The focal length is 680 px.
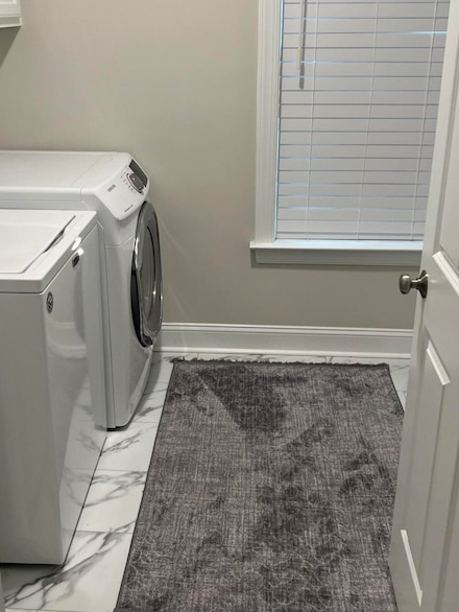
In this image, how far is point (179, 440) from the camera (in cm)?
265

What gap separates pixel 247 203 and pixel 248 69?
58 centimetres

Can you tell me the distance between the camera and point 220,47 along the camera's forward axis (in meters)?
2.73

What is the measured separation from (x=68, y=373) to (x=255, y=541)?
78cm

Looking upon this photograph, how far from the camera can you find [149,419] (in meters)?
2.78

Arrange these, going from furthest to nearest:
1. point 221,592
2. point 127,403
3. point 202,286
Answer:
point 202,286, point 127,403, point 221,592

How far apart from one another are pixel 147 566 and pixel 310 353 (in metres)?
1.46

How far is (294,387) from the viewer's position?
9.85 ft

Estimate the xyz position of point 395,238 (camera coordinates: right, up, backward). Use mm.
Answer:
(753, 306, -3090)

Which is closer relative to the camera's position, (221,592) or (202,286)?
(221,592)

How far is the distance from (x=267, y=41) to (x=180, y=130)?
51 centimetres

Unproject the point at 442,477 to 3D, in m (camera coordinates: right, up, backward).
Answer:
(0.44, -0.35, -1.45)

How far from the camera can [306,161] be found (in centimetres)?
294

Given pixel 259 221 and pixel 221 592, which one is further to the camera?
pixel 259 221

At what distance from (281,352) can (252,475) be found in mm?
920

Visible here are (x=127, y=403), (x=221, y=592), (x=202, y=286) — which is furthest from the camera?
(x=202, y=286)

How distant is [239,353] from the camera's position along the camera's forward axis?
3.27 metres

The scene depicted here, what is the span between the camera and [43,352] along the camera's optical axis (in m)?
1.81

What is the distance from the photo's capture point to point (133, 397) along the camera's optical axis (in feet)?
8.90

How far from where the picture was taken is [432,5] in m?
2.67

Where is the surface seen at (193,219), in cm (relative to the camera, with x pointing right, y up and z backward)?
(-16, 39, -304)

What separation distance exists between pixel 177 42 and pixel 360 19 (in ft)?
2.46

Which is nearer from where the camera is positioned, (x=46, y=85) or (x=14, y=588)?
(x=14, y=588)
